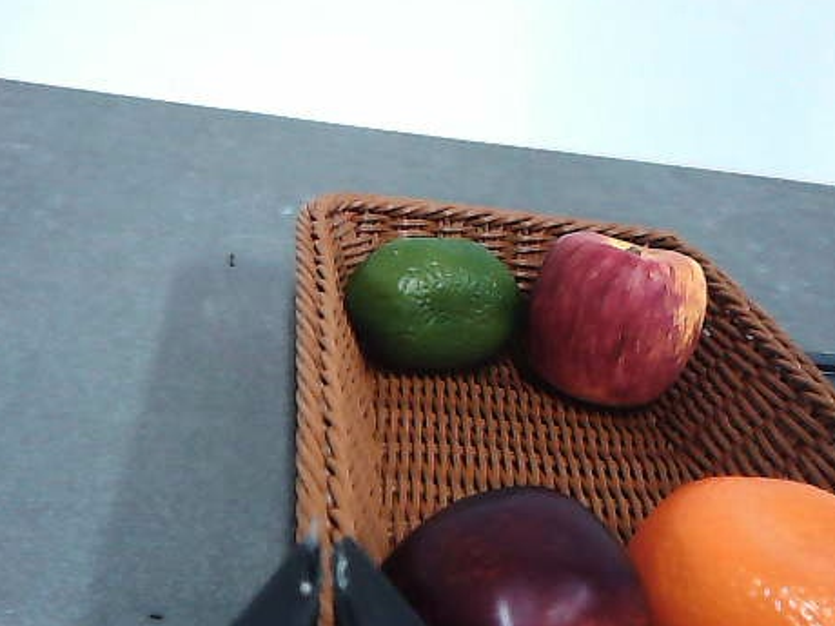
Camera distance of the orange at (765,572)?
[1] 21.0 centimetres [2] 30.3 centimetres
1
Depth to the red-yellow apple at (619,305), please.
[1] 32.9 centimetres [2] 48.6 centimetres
1
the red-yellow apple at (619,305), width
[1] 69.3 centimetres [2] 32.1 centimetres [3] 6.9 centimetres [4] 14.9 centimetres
3
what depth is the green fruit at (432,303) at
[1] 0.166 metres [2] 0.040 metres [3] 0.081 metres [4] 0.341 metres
4
